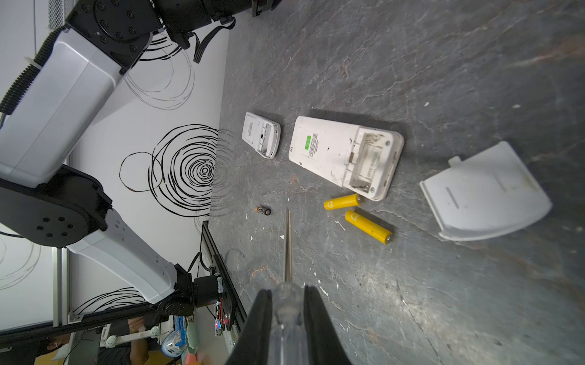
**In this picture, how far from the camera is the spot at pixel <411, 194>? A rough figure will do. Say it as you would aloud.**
sixteen centimetres

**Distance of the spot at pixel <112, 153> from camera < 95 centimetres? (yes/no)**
yes

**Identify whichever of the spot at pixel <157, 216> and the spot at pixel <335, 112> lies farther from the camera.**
the spot at pixel <157, 216>

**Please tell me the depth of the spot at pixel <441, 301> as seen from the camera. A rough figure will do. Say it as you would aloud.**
thirteen centimetres

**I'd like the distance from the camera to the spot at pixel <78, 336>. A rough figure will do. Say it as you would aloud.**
seventy-nine centimetres

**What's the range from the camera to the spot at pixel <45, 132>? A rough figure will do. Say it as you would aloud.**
twenty-three centimetres

